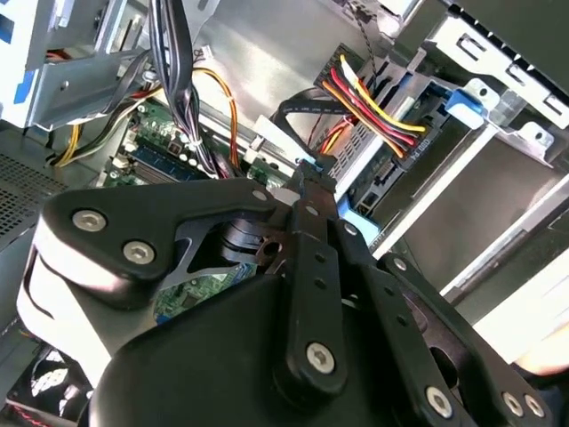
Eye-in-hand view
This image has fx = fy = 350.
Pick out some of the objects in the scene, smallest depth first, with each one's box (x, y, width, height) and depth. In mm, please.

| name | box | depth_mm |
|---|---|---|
| black cable bundle | [149, 0, 71, 175] | 180 |
| black cable bundle | [271, 87, 78, 62] | 201 |
| black cable bundle | [101, 51, 49, 64] | 215 |
| silver metal computer case | [0, 0, 569, 327] | 231 |
| black computer fan | [8, 347, 84, 75] | 305 |
| green circuit board | [135, 101, 46, 49] | 309 |
| green circuit board | [247, 159, 41, 30] | 331 |
| green circuit board | [103, 173, 43, 15] | 334 |
| green circuit board | [154, 263, 102, 61] | 402 |

